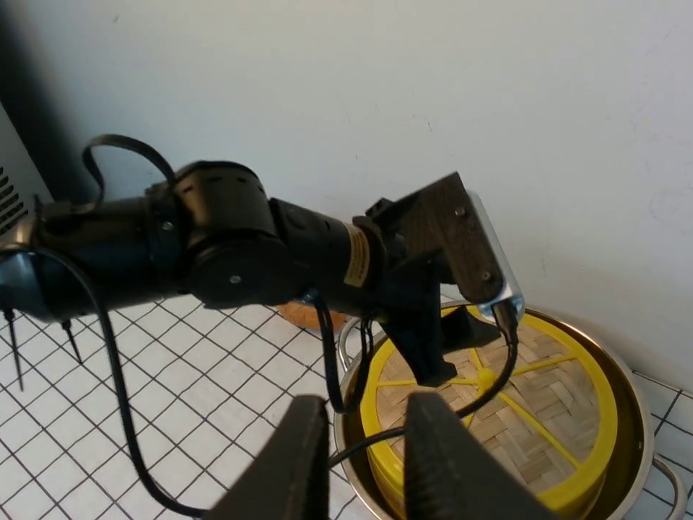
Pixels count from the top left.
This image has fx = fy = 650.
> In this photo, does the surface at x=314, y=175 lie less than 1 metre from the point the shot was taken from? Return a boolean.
True
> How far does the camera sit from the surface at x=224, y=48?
0.776 metres.
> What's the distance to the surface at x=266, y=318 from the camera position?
0.821 metres.
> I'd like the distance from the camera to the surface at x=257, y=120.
0.823 metres.
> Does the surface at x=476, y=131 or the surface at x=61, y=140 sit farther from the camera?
The surface at x=61, y=140.
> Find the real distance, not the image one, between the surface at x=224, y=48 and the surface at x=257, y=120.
0.094 metres.
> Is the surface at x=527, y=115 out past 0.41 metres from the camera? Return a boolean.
True
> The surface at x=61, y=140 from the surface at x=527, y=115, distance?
0.936 metres.
